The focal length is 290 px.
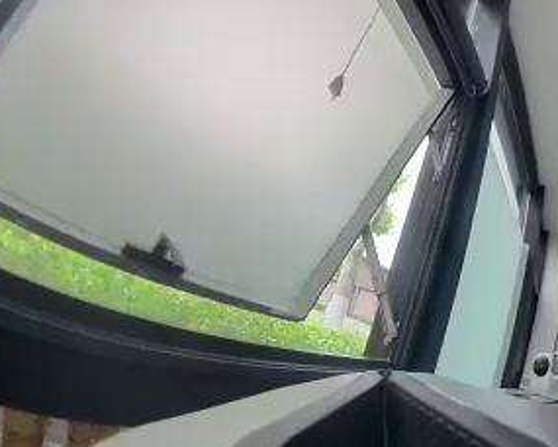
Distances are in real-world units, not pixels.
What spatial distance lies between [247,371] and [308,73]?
0.545 meters

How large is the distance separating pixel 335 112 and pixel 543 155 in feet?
6.166

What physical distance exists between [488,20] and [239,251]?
3.776 ft

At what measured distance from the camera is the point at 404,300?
1.901 feet

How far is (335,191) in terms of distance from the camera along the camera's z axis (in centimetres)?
72.2

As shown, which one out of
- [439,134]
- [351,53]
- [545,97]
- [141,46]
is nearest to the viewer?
[141,46]

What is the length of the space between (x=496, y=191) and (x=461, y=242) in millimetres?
779

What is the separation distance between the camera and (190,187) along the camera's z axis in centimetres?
57.7

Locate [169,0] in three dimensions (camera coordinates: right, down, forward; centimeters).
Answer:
(-20.1, -35.5, 44.0)

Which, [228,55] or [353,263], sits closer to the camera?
[228,55]

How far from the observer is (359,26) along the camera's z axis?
1.891 feet

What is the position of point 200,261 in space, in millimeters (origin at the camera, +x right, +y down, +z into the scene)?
(-163, 77, 636)

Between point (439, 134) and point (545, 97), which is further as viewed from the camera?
point (545, 97)

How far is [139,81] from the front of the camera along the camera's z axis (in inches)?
18.72

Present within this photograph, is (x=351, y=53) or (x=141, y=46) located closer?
(x=141, y=46)

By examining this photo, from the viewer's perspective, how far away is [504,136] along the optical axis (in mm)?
1229

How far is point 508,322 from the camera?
1.534 meters

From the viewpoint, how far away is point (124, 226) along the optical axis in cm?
54.5

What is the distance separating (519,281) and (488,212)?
1051 millimetres

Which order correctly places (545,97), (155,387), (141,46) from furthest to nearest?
(545,97) → (141,46) → (155,387)

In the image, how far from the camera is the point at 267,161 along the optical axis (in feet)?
2.038

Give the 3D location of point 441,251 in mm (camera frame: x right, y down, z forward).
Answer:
(344, 62, 565)

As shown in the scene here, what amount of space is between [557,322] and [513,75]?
2349mm
